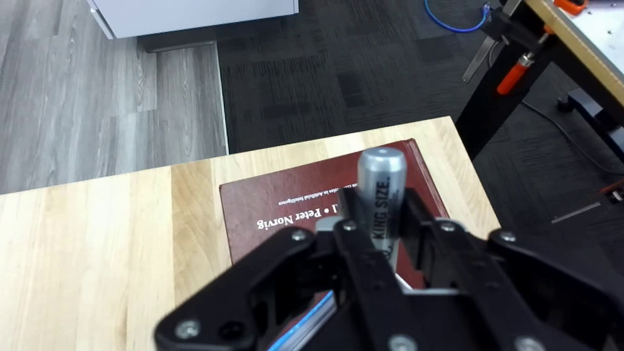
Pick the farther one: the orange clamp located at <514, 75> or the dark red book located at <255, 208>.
the orange clamp

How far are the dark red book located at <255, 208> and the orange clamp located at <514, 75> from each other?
53.2 centimeters

